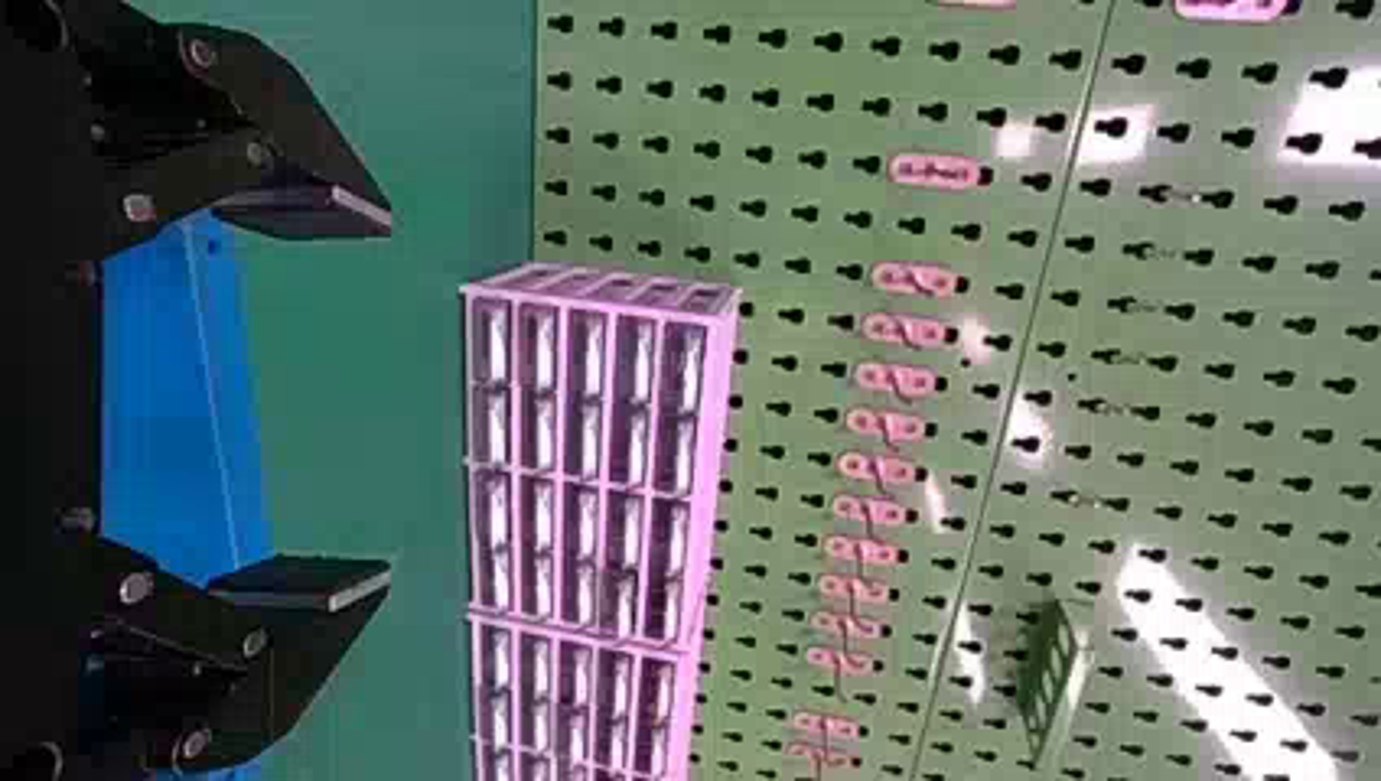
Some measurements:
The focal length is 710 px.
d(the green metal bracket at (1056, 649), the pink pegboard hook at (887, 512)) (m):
0.219
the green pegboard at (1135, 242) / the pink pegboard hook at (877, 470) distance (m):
0.316
